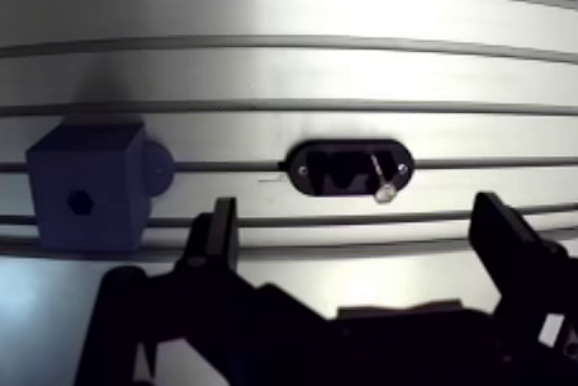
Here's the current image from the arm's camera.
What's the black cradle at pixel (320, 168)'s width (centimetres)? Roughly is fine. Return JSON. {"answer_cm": 4}
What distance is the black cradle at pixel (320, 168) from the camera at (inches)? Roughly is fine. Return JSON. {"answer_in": 15}
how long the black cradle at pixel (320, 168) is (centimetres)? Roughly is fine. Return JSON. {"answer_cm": 11}
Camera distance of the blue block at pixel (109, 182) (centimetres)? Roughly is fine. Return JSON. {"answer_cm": 31}
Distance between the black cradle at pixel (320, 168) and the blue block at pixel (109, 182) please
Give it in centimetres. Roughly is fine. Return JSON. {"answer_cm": 16}
